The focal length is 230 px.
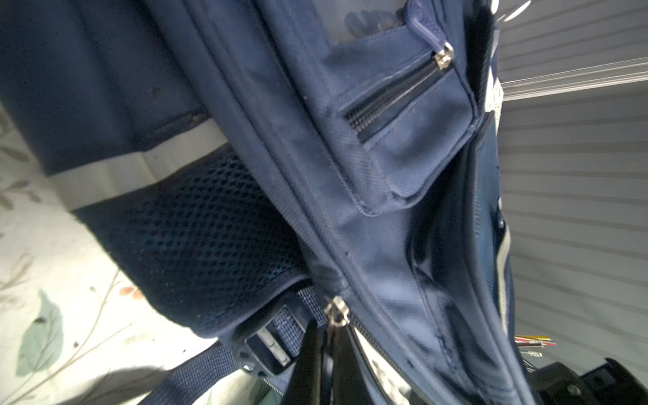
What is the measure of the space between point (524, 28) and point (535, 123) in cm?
27.8

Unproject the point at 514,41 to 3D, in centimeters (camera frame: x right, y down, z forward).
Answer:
(44.1, -34.9, 52.5)

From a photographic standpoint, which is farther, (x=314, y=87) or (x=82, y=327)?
(x=82, y=327)

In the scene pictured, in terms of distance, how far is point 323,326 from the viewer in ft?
0.276

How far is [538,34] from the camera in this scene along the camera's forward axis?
49.6 centimetres

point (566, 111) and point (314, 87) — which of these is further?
point (566, 111)

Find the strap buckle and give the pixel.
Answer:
[270, 347]

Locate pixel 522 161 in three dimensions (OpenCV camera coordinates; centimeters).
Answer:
(58.5, -11.3, 66.8)

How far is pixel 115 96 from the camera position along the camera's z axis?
0.066 meters

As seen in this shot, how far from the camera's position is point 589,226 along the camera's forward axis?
1.860 ft

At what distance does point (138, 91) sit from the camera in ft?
0.223

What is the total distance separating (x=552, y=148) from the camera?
24.53 inches

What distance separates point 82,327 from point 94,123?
0.341ft

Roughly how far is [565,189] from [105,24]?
0.883 metres

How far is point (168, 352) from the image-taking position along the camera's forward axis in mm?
138

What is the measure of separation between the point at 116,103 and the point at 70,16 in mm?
22

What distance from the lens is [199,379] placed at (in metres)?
0.150

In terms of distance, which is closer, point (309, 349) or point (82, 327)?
point (309, 349)
